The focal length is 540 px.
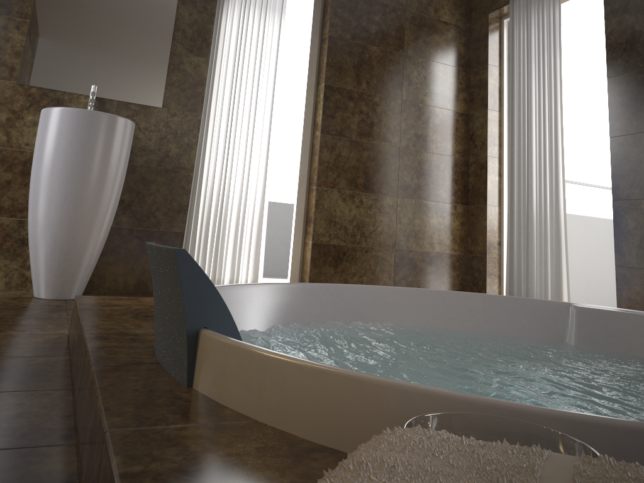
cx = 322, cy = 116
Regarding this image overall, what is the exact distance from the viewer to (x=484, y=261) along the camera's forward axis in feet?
12.6

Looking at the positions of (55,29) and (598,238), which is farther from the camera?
(598,238)

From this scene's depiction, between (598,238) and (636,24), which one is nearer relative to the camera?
(636,24)

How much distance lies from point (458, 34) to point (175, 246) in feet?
8.80

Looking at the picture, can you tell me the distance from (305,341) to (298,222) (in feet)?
6.76

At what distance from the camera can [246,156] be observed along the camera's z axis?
3.41 meters

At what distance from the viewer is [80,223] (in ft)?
8.47

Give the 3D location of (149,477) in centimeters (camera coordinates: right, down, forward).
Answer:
(-17, 35, 53)

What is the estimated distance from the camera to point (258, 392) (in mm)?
727

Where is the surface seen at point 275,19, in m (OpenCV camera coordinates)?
(-0.31, -0.66, 3.66)

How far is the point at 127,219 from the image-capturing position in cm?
305

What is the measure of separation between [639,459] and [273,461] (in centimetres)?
37

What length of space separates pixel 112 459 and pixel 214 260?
8.79 ft

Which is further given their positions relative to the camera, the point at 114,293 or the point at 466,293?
the point at 114,293

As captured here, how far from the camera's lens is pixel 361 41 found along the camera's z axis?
3.94 m

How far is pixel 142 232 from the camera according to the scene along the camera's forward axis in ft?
10.1

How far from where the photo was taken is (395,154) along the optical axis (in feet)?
12.8

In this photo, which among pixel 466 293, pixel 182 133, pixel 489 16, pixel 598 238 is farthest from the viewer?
pixel 489 16

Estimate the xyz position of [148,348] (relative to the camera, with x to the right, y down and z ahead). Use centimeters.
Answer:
(-35, 47, 110)

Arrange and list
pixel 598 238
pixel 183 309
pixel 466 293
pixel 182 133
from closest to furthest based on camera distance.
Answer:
pixel 183 309 < pixel 466 293 < pixel 182 133 < pixel 598 238

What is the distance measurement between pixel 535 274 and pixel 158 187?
2.36 metres

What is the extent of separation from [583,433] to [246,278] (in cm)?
286

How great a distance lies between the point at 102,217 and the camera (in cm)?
267
